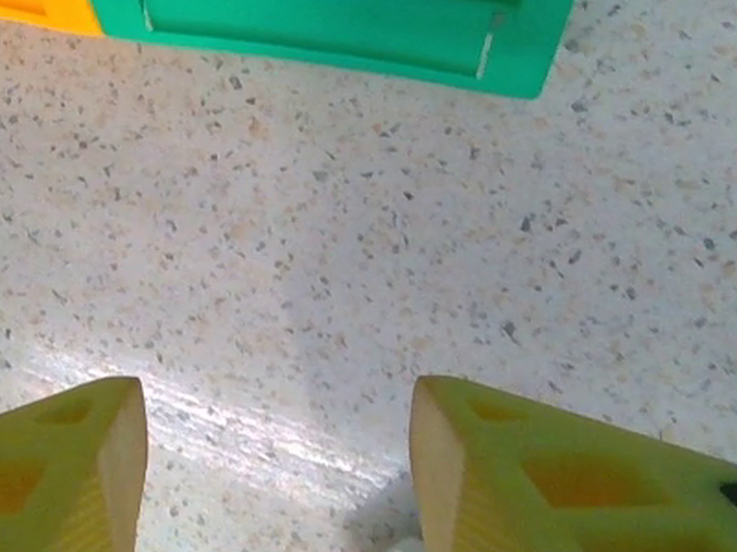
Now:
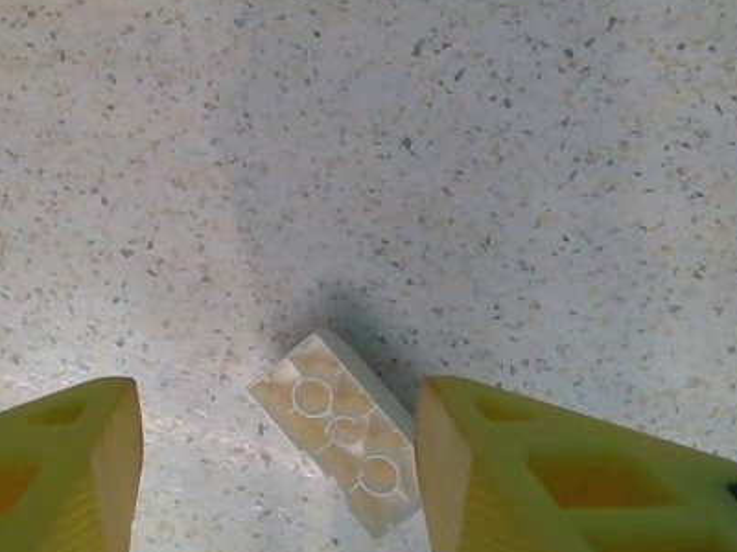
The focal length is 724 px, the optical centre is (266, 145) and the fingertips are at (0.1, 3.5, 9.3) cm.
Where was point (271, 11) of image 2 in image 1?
[357, 166]
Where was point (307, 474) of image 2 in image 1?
out of view
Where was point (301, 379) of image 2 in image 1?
out of view
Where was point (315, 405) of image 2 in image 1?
out of view
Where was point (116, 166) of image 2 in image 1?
[175, 322]
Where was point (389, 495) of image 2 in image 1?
out of view
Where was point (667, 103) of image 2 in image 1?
out of view
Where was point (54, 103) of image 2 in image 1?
[106, 246]
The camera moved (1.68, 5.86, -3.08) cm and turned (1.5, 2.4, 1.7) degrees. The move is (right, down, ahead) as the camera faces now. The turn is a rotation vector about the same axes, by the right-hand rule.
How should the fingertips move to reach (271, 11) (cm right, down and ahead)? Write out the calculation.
Match in image 1: (357, 166)
Lens distortion: small
Corrected for the turn = (357, 166) rotated by (-1.5, -2.4, -1.7) degrees = (327, 183)
Shift in y = 183 - 11 = 172 px
Pixels from centre = 183 - 145 = 38 px
Depth = (focal length * move down - pixels from centre * move ahead) / shift = (724 * 5.86 - 38 * (-3.08)) / 172 = (4242.64 - (-117.04)) / 172 = 4359.68 / 172 = 25.3 cm
Right of the camera = (x - centre x) * depth / focal length = (271 - 266) * 25.3 / 724 = 0.2 cm
Down from the camera = (y - centre y) * depth / focal length = (11 - 145) * 25.3 / 724 = -4.7 cm
Offset = (right, down, depth) - fingertips = (0.2, -4.7, 25.3) - (0.1, 3.5, 9.3) = (0.1, -8.2, 16.0) cm
Between the fingers? no
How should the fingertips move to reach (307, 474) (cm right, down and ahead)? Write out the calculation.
Match in image 1: out of view, so can't triangulate
Depth: about 25.7 cm
Right of the camera = (x - centre x) * depth / focal length = (307 - 266) * 25.7 / 724 = 1.5 cm
Down from the camera = (y - centre y) * depth / focal length = (474 - 145) * 25.7 / 724 = 11.7 cm
Offset = (right, down, depth) - fingertips = (1.5, 11.7, 25.7) - (0.1, 3.5, 9.3) = (1.4, 8.2, 16.4) cm
Between the fingers? no
